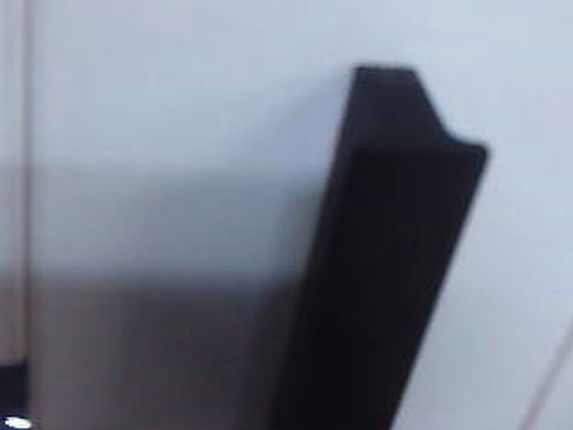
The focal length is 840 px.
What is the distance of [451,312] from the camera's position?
105 mm

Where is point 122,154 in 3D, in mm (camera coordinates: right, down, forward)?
(-16, -6, 84)

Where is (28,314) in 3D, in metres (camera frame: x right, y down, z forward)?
(-0.027, 0.010, 0.094)

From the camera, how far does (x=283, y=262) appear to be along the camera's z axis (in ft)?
0.301

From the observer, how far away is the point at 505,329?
0.110 m

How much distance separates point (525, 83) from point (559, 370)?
4.8 centimetres

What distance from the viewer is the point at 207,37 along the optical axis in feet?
0.258

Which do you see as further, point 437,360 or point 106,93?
point 437,360

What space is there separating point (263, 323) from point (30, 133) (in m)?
0.032

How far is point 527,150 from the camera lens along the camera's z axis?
0.091 meters

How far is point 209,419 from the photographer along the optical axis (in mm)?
106

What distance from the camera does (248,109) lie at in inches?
3.24

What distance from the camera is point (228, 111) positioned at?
0.270ft

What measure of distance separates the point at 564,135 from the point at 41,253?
5.7 centimetres

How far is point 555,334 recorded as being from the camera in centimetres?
11.2

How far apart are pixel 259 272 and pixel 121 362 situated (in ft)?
0.065

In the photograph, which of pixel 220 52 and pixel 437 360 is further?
pixel 437 360

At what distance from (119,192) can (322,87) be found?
0.023m

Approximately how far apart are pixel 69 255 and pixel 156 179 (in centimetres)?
1.3

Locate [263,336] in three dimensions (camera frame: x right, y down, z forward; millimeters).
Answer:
(-2, 14, 97)
